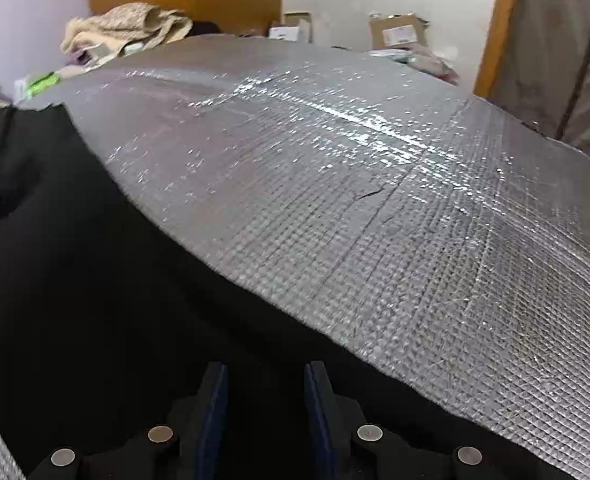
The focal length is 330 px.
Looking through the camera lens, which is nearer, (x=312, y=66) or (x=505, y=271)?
(x=505, y=271)

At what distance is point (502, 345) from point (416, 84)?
0.422 meters

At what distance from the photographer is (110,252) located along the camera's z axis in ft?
0.547

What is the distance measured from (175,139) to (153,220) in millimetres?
108

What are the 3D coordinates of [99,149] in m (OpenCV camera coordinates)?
(-0.178, -0.090, 0.262)

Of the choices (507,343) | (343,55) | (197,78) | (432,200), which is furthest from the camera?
(343,55)

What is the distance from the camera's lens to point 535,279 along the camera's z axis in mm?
186

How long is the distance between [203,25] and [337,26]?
0.685 metres

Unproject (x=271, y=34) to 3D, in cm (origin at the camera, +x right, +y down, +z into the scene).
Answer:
(-8.9, -98.2, 135.0)

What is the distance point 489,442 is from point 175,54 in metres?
0.671

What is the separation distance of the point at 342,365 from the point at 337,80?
1.244 feet

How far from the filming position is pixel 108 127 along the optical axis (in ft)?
0.970

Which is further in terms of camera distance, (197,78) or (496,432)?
(197,78)

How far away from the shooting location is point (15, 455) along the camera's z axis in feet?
0.267

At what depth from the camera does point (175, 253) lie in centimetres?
17.3

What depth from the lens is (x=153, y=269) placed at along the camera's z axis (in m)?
0.162

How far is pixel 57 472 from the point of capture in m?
0.047

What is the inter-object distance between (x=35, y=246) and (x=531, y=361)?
0.306m

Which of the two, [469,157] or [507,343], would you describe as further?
[469,157]

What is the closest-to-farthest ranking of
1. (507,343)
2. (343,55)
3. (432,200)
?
(507,343) < (432,200) < (343,55)

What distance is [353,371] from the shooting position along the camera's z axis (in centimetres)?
13.6

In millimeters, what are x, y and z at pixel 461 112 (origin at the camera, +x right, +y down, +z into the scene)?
(226, -180, 387)

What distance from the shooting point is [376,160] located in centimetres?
26.1
